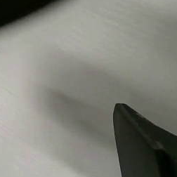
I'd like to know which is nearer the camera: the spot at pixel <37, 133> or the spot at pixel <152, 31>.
spot at pixel <152, 31>
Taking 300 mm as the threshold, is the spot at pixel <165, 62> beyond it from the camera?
No.
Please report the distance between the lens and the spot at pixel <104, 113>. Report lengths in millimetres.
183
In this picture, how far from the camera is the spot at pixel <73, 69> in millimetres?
179
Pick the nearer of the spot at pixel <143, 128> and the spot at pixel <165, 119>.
spot at pixel <143, 128>
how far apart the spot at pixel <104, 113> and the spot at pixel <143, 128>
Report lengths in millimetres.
77
